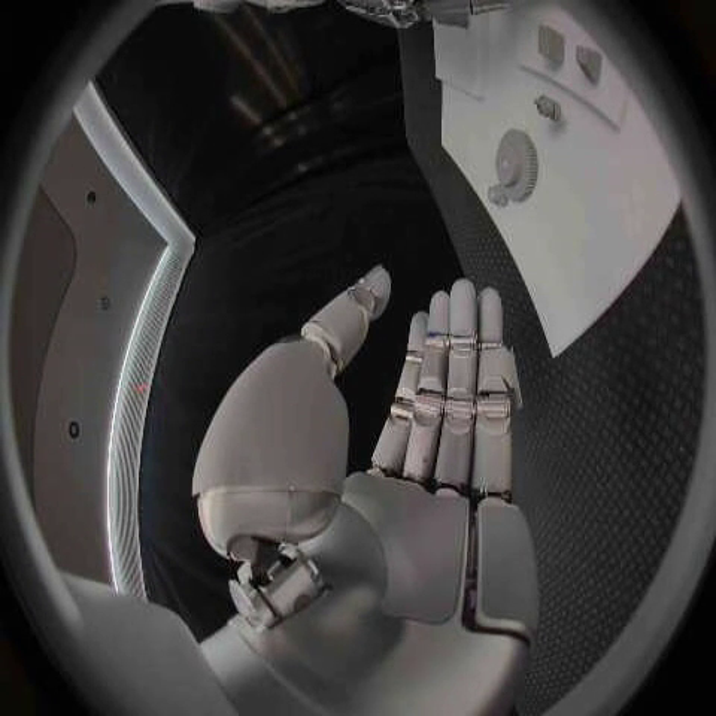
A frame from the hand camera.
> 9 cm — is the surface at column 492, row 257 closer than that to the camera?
no
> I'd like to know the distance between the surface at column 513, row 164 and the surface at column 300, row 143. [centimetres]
132.3 cm
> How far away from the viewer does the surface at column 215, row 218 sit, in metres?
1.252 m
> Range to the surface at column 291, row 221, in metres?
1.086 m
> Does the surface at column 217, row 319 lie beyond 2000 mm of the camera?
no
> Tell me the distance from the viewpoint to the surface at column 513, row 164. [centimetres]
12.0 cm
